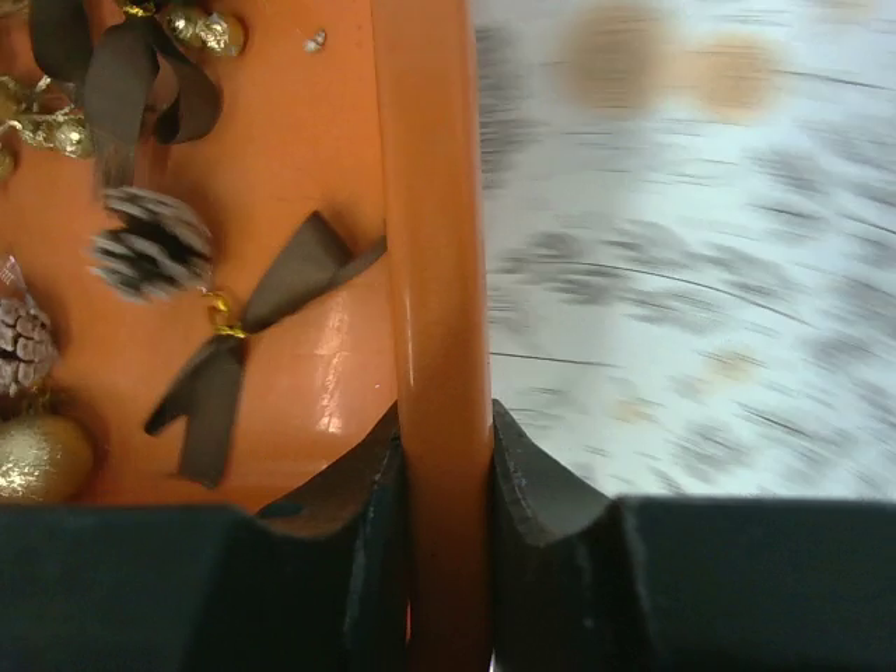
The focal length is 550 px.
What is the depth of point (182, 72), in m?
0.186
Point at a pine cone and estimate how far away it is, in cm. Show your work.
Position in the image: (150, 258)
Edge pixels: (94, 243), (209, 243)
Apparent span = 209 - 94 = 115 px
True span ≈ 3.8 cm
Depth = focal length * true span / apparent span = 550 * 3.8 / 115 = 18.2 cm
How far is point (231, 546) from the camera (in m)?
0.035
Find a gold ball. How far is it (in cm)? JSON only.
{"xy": [45, 448], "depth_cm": 20.8}
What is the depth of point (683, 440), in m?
0.207
